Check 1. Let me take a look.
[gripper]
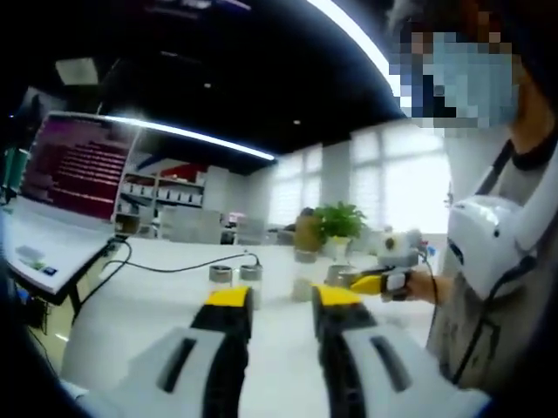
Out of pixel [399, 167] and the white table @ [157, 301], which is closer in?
the white table @ [157, 301]
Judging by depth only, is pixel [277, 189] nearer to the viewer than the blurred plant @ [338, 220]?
no
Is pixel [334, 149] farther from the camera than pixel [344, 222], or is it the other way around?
pixel [334, 149]
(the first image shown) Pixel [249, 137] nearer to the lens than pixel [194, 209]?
no
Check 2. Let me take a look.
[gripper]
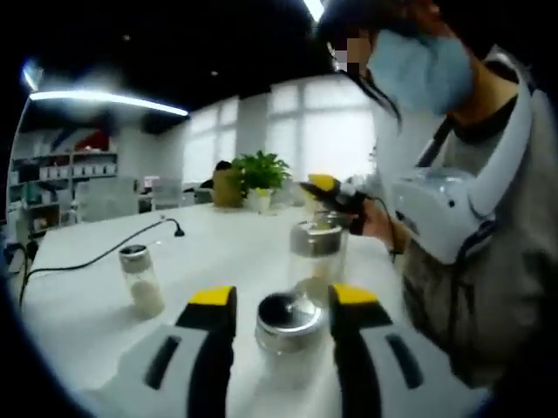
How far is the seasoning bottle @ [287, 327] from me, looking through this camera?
0.09 m
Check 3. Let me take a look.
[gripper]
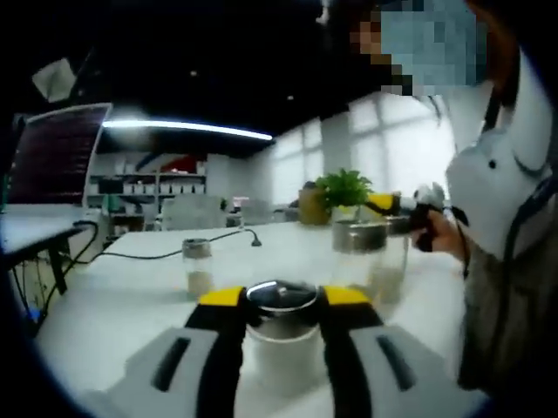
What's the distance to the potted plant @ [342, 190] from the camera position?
1.04 m
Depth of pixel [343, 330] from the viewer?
0.06 m
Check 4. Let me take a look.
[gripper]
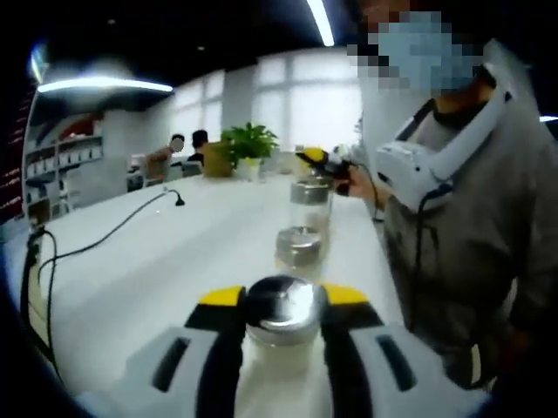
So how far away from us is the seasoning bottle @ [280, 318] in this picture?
0.08 m
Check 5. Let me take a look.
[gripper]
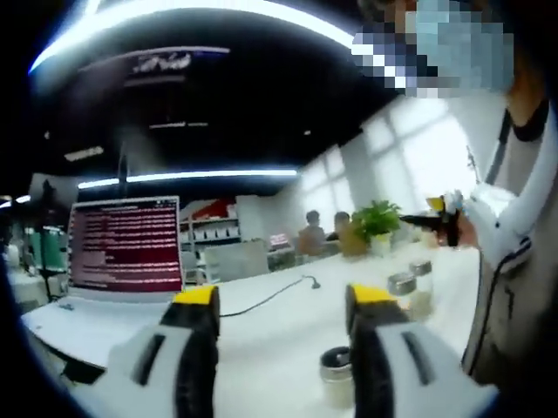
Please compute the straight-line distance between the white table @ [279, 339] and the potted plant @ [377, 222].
0.99 m
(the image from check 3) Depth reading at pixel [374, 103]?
2.34 m
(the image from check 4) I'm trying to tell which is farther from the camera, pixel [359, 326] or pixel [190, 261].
pixel [190, 261]
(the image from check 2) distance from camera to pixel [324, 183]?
0.35 m
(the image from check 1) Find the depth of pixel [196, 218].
1.56 m
